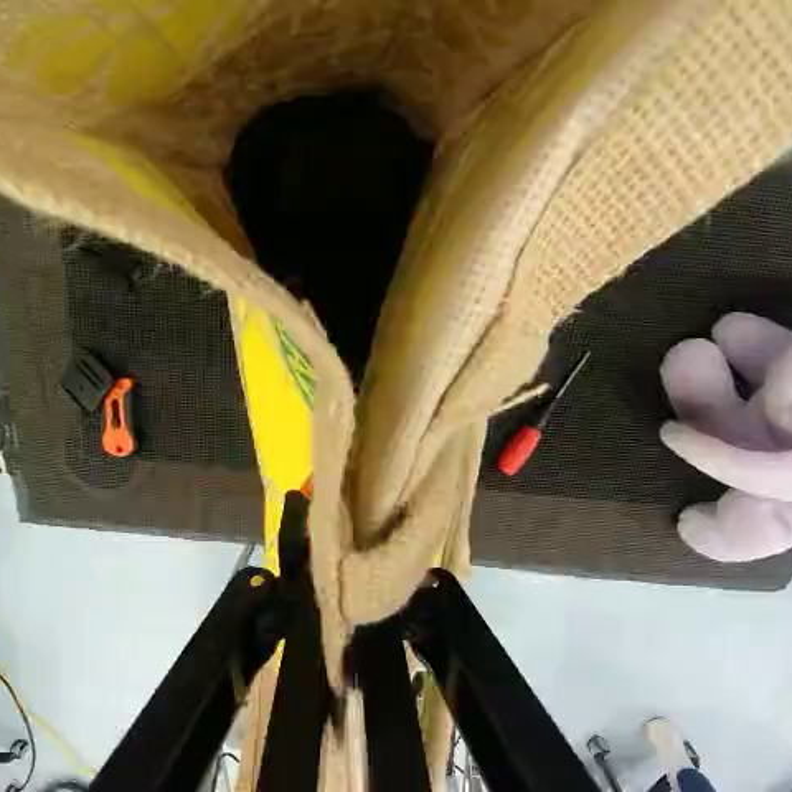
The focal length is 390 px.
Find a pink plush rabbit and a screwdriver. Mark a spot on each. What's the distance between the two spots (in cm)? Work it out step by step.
Pink plush rabbit: pixel (779, 446), depth ≈ 34.2 cm
Screwdriver: pixel (527, 438), depth ≈ 46.2 cm
Difference across the image ≈ 17.4 cm
Depth difference = 46.2 − 34.2 = 12.0 cm
Total distance = √(difference across the image² + depth difference²) = √(17.4² + 12.0²) = 21.1 cm
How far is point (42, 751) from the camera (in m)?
1.635
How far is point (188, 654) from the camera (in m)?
0.102
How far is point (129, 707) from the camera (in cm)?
153.3
